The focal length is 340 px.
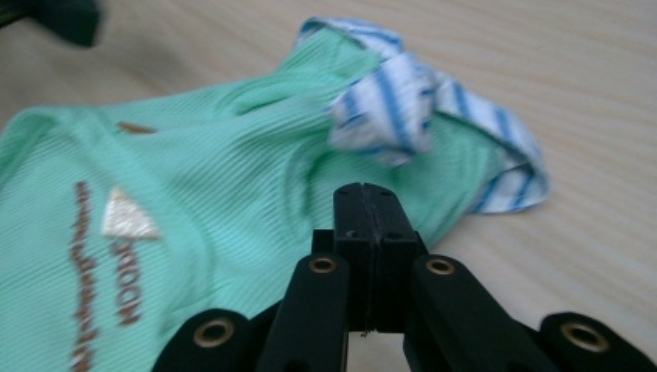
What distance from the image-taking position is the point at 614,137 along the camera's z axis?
0.162 meters

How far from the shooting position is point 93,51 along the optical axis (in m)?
0.236

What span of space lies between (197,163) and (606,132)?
19.2cm

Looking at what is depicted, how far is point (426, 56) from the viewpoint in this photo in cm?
20.3

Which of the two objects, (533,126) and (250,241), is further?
(533,126)

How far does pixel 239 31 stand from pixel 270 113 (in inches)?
5.50

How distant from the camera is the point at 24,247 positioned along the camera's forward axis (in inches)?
6.21

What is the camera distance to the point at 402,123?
10.0 centimetres

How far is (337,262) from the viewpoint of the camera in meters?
0.068

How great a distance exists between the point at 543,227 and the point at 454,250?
4.0 centimetres

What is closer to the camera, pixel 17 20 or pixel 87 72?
pixel 87 72

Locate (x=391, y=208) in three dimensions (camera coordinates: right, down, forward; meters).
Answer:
(0.015, 0.006, 0.083)

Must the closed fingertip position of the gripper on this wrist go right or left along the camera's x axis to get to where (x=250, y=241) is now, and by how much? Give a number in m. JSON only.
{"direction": "left", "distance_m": 0.038}

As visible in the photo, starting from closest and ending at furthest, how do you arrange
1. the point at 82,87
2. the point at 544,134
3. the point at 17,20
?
1. the point at 544,134
2. the point at 82,87
3. the point at 17,20

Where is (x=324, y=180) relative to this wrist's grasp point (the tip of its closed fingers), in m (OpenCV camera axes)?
(-0.010, -0.009, 0.024)

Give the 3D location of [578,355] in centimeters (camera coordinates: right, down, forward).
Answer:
(3.8, 2.6, 5.0)

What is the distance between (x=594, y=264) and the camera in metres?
0.133

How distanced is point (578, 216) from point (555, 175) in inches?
0.83

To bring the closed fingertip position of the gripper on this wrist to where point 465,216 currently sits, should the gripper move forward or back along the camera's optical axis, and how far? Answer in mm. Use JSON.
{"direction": "forward", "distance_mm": 36}

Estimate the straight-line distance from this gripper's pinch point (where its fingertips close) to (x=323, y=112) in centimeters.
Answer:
3.6

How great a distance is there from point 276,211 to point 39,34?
0.267 meters

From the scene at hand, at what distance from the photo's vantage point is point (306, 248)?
0.400ft

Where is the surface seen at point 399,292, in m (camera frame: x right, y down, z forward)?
(0.015, 0.023, 0.072)

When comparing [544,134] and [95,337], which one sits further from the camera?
[544,134]

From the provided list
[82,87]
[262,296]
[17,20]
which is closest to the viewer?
[262,296]

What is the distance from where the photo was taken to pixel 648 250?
0.133 metres

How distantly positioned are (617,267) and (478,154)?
73mm
